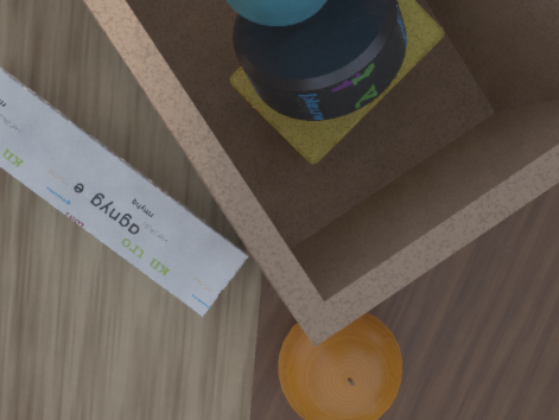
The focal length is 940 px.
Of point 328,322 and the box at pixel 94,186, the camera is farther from the box at pixel 94,186.
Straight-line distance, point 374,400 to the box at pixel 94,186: 210 mm.
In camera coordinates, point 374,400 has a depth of 553 mm.
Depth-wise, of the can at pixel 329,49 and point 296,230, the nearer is the can at pixel 329,49.
